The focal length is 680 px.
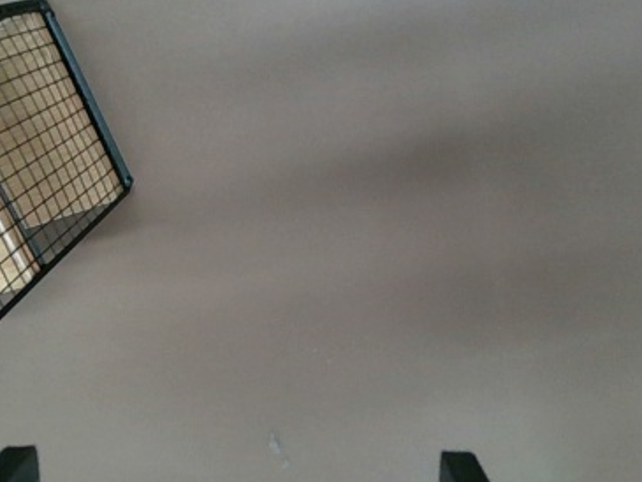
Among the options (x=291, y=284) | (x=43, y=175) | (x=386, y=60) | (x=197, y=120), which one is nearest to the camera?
(x=43, y=175)

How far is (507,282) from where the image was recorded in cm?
54.2

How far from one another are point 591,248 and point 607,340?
8.4 cm

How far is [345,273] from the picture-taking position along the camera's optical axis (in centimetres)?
55.4

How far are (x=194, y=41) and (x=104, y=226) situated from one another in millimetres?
176

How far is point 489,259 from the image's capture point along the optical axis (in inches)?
21.03

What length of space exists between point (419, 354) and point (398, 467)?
0.127m

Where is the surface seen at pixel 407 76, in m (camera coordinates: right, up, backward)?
(0.060, 0.116, -0.480)

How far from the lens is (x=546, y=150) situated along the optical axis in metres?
0.492

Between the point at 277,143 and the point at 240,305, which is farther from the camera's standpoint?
the point at 240,305

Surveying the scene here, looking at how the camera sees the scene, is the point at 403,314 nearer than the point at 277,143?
No

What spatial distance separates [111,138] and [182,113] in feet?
0.205

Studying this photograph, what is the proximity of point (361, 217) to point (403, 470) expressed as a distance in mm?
258

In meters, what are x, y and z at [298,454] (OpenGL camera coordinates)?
(-0.022, -0.201, -0.645)

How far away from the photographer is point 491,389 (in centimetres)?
58.7

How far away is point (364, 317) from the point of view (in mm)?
571

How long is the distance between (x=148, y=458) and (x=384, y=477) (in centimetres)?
23.1

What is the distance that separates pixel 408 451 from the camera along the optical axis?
0.628 metres

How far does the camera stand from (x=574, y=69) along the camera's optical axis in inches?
18.29

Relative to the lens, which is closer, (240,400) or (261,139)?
(261,139)

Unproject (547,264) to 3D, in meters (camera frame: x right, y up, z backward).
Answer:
(0.174, -0.018, -0.531)

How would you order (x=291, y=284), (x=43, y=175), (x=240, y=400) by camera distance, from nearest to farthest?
(x=43, y=175) → (x=291, y=284) → (x=240, y=400)

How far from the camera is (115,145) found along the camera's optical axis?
525 mm
